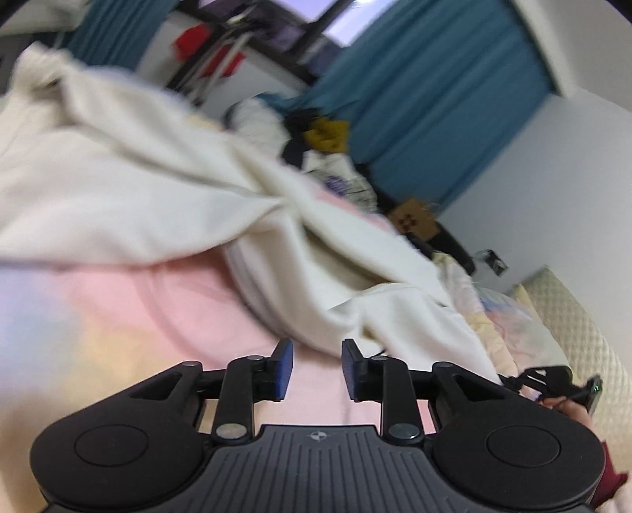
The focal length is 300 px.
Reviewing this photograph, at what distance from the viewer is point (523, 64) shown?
138.4cm

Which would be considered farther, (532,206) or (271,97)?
(532,206)

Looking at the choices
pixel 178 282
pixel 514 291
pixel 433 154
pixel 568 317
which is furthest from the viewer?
pixel 433 154

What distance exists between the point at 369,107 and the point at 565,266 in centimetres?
150.5

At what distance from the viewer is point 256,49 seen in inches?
49.50

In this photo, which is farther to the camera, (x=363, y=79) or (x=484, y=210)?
(x=484, y=210)

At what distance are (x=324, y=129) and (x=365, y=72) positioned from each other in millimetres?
499

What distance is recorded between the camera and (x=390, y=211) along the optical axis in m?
1.932

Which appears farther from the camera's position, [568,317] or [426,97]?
[426,97]

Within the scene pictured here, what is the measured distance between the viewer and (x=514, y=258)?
1.580 meters

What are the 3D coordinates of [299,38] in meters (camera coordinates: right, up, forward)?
(-0.112, 1.433, 1.365)

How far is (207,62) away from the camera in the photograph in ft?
3.469

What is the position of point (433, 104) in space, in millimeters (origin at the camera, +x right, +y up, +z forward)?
(744, 1107, 1589)

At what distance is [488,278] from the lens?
169.0 centimetres

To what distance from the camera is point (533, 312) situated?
4.043 ft

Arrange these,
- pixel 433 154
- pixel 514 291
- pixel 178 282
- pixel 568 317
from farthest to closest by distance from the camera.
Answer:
1. pixel 433 154
2. pixel 514 291
3. pixel 568 317
4. pixel 178 282

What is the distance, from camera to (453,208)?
6.925 feet

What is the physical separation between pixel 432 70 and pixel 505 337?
1603mm

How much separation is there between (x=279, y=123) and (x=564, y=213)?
5.756ft

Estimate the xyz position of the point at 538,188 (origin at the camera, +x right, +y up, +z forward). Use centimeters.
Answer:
(149.2, 59.2, 154.9)

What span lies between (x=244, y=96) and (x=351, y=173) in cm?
77.1

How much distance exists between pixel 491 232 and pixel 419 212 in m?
0.552

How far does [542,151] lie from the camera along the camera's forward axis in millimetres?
1564
